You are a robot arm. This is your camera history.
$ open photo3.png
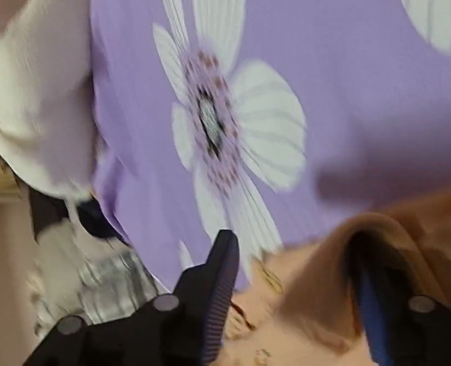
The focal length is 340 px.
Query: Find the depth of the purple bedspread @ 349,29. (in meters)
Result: 0.087 meters.
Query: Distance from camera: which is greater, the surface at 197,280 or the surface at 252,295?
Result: The surface at 252,295.
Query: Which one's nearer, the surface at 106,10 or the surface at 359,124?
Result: The surface at 359,124.
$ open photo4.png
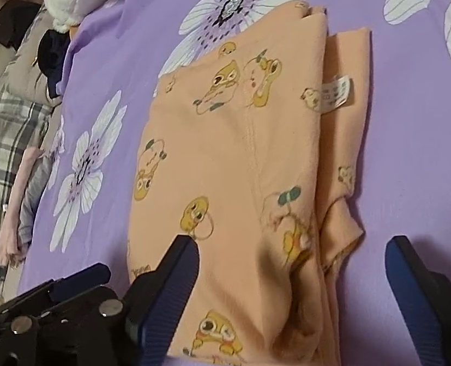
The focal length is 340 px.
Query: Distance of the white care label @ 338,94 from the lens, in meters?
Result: 0.164 meters.
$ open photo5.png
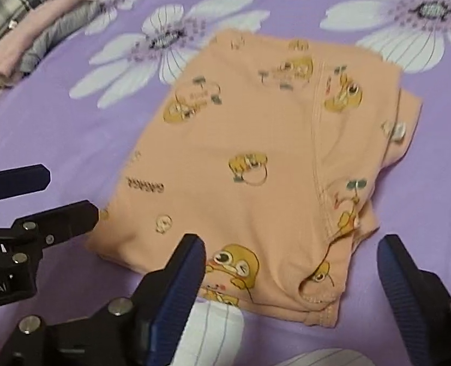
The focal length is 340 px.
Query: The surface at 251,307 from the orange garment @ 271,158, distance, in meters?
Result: 0.092 meters.
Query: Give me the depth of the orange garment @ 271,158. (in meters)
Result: 0.209 meters.
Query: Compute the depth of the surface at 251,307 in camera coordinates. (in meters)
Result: 0.178 meters.
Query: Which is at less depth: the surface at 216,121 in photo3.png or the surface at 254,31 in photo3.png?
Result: The surface at 254,31 in photo3.png.
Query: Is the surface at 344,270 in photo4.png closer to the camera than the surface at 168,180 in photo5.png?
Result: Yes.
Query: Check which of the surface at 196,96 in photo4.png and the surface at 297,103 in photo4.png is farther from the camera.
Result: The surface at 196,96 in photo4.png.
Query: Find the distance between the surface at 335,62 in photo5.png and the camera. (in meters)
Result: 0.246 meters.
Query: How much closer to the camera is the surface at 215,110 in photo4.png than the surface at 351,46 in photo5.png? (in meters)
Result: 0.053 meters.
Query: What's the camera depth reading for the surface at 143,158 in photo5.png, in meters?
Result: 0.251 meters.
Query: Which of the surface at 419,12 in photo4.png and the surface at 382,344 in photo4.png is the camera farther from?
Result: The surface at 419,12 in photo4.png.
